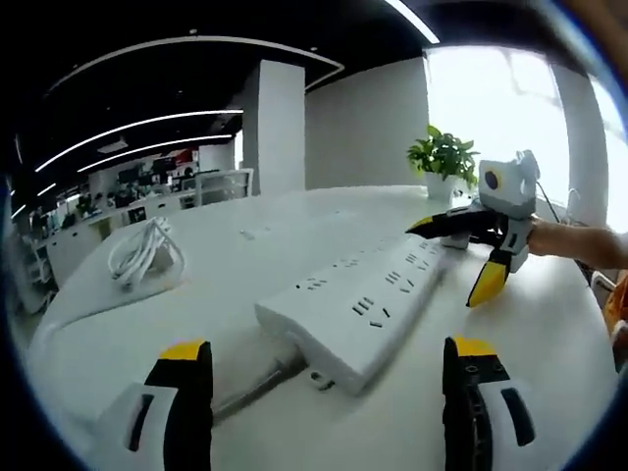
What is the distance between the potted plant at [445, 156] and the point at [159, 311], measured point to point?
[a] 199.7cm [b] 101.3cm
[b]
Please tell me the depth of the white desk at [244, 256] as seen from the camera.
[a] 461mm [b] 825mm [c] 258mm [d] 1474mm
[c]
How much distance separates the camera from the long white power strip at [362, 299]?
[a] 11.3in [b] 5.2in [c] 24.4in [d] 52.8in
[b]
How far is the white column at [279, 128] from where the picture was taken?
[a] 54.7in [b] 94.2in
[b]
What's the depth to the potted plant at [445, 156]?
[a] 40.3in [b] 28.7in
[b]
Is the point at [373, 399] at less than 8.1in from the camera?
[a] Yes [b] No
[a]
